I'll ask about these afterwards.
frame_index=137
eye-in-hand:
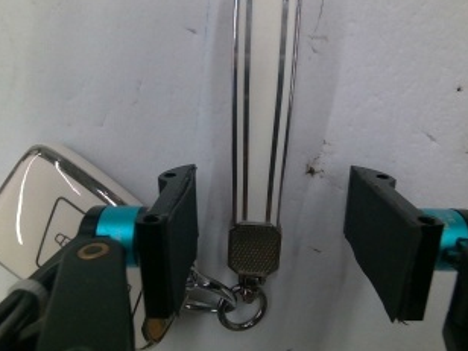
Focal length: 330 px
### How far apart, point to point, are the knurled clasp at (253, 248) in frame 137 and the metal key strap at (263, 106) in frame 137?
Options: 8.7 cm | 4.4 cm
4.4 cm

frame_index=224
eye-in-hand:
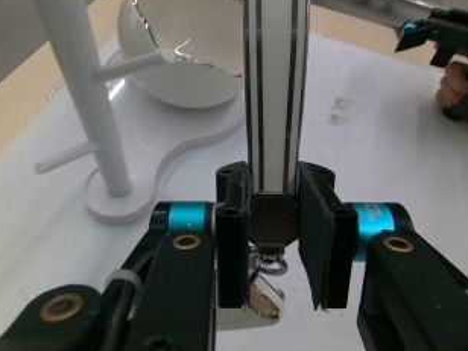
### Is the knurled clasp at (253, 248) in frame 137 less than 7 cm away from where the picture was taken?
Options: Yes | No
No

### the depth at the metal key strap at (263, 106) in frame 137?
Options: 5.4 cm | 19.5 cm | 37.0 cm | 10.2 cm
10.2 cm

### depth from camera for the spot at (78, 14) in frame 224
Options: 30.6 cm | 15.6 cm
15.6 cm

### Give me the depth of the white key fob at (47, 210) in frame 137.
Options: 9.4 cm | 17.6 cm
9.4 cm

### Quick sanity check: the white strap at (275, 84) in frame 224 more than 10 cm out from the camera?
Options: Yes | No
No

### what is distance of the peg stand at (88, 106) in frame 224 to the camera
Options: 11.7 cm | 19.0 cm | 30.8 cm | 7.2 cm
19.0 cm

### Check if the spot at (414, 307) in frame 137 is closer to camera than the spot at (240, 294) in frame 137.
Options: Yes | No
Yes

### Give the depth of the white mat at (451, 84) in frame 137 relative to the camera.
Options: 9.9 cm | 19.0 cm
9.9 cm

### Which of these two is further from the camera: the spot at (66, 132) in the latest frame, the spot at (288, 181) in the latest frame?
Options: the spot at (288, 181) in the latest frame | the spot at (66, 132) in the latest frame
the spot at (66, 132) in the latest frame

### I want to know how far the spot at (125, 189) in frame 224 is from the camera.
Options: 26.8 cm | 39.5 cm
26.8 cm

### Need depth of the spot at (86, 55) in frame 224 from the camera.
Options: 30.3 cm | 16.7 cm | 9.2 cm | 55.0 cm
16.7 cm

